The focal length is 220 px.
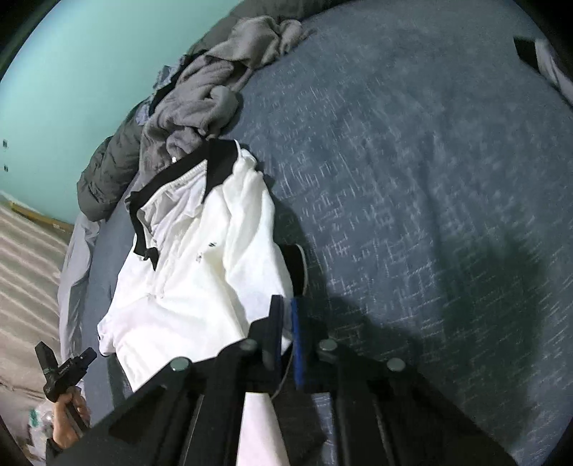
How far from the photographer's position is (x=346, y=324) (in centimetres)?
13.0

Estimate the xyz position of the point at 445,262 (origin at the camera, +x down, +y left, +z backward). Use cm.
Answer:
(1.0, -9.4, -10.4)

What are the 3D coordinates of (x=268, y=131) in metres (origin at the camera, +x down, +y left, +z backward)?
(-0.143, 0.021, -0.253)

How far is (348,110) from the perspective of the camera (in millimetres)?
185

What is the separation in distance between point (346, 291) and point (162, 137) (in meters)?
0.445

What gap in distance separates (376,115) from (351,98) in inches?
1.83

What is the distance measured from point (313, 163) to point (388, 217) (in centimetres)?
8.9

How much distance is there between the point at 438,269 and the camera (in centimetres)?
10.6

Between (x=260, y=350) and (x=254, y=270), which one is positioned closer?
(x=260, y=350)

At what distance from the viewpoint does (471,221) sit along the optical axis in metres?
0.099

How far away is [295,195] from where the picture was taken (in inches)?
7.48

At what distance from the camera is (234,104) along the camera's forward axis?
33.0 centimetres

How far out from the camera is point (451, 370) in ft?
0.268

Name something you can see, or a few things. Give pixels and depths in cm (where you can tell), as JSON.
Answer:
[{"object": "white polo shirt", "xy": [186, 286]}, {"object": "black-cuffed sleeve", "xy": [297, 265], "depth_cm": 15.8}]

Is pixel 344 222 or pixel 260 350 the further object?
pixel 344 222

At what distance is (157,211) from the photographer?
11.86 inches

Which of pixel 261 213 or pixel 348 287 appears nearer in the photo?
pixel 348 287

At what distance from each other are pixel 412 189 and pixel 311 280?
97mm
